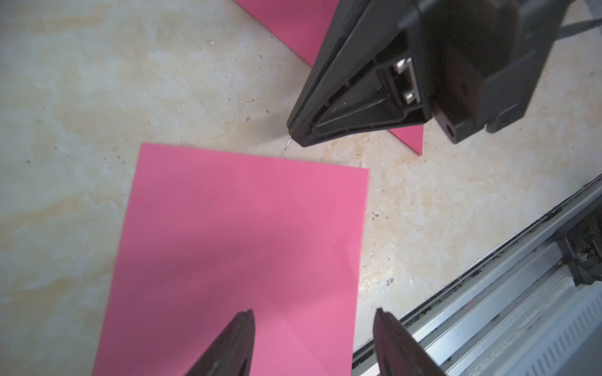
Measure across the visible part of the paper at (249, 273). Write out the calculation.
Actual size: about 19.2 cm
Endpoints: (116, 259), (357, 286)
Apparent size = sqrt((357 - 116)^2 + (286 - 259)^2) = 243 px
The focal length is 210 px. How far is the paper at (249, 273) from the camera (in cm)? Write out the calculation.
Distance from the camera = focal length * actual size / apparent size = 210 * 19.2 / 243 = 16.6 cm
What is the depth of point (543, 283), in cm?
25.4
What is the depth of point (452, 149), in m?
0.251
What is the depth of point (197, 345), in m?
0.155
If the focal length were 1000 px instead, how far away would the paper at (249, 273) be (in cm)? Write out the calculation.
Distance from the camera = focal length * actual size / apparent size = 1000 * 19.2 / 243 = 79.0 cm
